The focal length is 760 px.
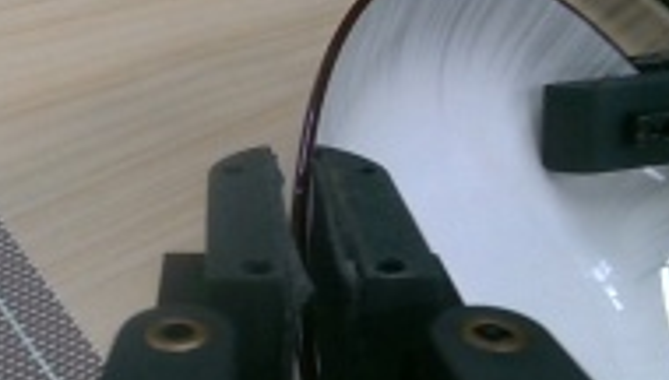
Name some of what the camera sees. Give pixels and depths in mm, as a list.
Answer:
- plate (533, 181): 209 mm

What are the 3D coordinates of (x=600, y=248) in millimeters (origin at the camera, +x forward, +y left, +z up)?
(218, -70, -15)

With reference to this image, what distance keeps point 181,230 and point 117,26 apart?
0.080 metres

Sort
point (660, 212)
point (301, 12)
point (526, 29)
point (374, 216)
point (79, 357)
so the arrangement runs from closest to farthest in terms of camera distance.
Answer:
1. point (374, 216)
2. point (79, 357)
3. point (526, 29)
4. point (660, 212)
5. point (301, 12)

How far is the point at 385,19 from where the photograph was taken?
6.65 inches

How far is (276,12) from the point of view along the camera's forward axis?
0.961 ft

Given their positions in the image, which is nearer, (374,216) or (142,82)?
(374,216)

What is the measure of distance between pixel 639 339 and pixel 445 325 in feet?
0.531

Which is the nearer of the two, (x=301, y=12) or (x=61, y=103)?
(x=61, y=103)

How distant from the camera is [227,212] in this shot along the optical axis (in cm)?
9.1

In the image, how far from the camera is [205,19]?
26.8 cm

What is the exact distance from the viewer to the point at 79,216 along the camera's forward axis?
192mm

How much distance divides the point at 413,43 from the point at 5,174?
107 mm

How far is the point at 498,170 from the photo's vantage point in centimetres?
20.1

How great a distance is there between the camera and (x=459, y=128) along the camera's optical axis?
192 millimetres

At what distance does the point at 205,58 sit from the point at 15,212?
9.6cm

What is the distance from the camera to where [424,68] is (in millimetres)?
182

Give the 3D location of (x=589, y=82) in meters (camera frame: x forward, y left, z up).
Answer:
(0.207, -0.064, 0.028)
